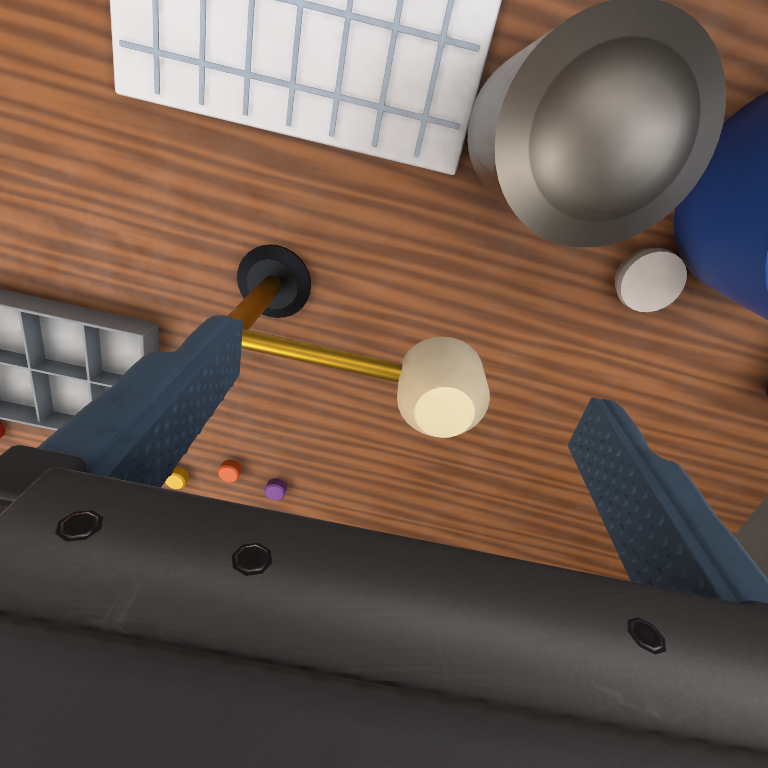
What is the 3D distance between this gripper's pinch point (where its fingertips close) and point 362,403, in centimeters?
57.8

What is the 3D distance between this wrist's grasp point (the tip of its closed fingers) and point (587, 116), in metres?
0.272

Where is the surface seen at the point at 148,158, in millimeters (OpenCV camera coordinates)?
(-287, -275, 577)

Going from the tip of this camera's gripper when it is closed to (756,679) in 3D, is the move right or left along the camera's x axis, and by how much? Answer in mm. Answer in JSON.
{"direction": "right", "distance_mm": 36}

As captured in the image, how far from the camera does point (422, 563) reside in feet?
0.204

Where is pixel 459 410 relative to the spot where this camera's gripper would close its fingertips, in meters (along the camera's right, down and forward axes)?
(0.060, 0.024, 0.286)

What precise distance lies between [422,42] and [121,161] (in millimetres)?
382

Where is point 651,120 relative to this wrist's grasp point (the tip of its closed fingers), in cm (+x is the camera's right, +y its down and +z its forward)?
(16.8, -17.5, 16.1)

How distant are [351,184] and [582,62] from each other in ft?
1.039

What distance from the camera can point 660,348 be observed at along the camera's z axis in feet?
2.148

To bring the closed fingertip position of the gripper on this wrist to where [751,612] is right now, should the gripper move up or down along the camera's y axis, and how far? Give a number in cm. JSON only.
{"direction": "down", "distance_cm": 3.2}

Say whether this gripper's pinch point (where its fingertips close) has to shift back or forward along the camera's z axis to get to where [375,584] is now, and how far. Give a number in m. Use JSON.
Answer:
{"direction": "back", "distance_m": 0.094}

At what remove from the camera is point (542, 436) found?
0.737 meters

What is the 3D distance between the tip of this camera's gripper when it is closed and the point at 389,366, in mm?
329

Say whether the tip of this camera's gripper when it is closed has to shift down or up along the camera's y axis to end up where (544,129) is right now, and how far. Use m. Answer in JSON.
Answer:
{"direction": "up", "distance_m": 0.178}

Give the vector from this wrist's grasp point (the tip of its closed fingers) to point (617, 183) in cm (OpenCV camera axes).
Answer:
(15.5, -14.1, 18.0)

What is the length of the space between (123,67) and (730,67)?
2.145 feet

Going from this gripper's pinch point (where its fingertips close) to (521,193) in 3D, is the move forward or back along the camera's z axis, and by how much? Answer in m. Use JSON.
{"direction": "forward", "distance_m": 0.209}

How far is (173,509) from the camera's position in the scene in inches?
2.41

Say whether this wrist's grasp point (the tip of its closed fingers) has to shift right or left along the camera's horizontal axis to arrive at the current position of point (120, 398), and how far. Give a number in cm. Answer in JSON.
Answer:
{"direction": "left", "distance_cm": 6.4}
